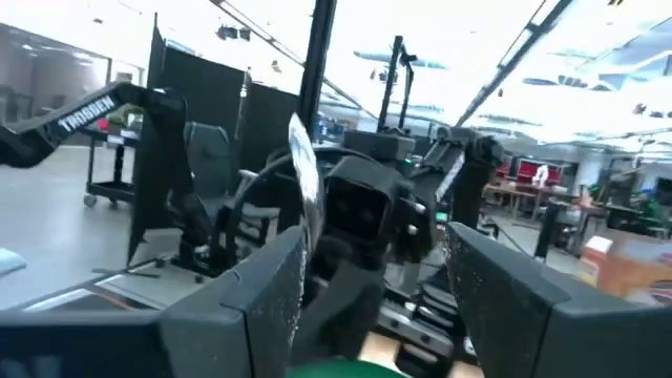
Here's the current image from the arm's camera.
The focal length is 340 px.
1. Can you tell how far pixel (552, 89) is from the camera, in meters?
4.57
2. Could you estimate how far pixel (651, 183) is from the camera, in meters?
4.18
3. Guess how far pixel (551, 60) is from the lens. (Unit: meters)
4.44
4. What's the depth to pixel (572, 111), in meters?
4.54
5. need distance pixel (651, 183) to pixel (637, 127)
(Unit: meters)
0.76
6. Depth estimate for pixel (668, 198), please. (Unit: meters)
4.03
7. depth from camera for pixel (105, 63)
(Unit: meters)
3.95
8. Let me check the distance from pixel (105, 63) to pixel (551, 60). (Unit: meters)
5.60
